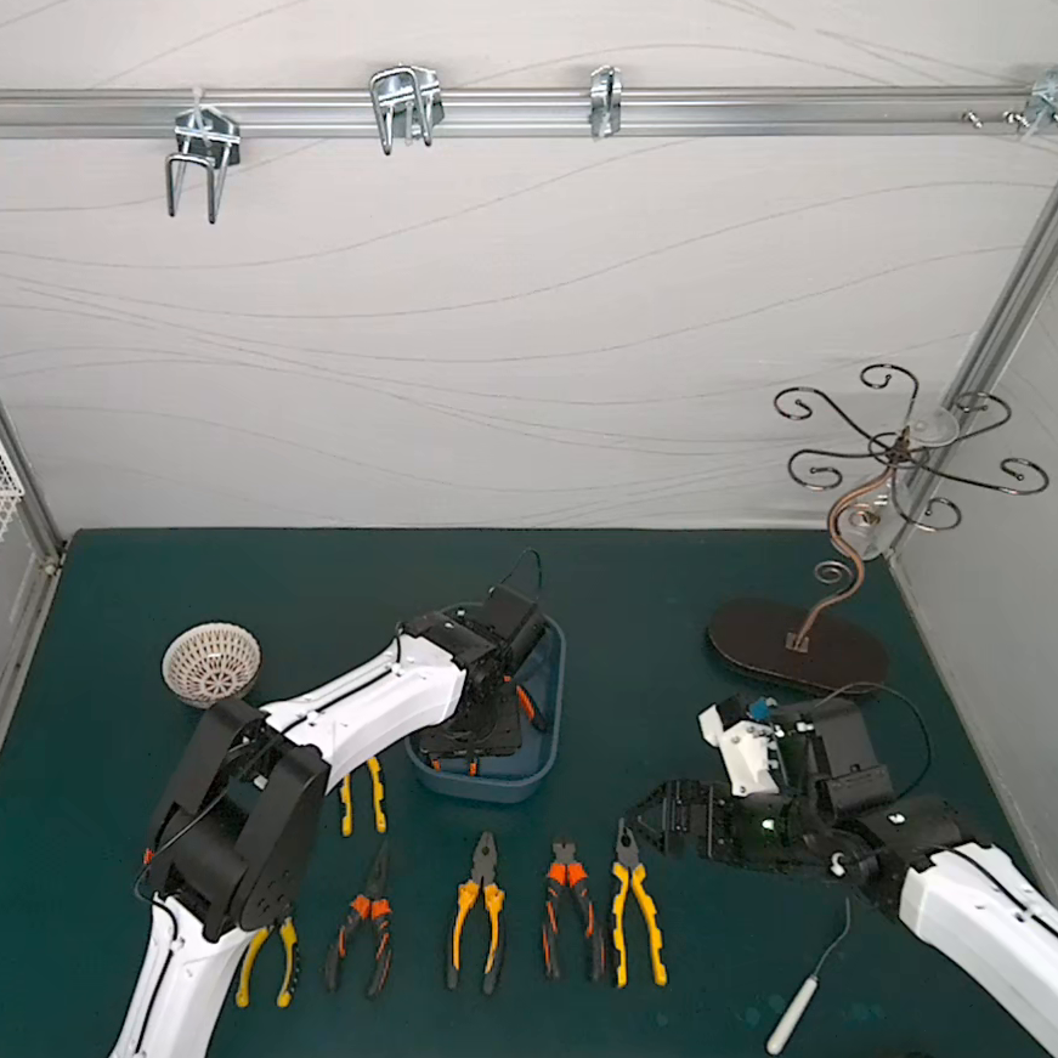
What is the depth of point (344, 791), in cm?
97.4
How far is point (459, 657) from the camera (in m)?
0.705
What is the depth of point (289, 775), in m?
0.547
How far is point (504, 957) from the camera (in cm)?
86.8
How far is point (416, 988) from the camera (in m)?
0.846
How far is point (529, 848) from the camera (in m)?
0.936
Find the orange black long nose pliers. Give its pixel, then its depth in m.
(363, 909), 0.889 m
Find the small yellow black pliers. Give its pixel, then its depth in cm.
(628, 872), 91.4 cm
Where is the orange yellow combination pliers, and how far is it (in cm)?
(484, 881), 90.8 cm
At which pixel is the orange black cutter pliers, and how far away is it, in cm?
(566, 873), 91.3 cm
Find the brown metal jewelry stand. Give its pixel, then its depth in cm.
(759, 638), 111.0 cm
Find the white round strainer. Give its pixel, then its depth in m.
(213, 665), 1.082 m
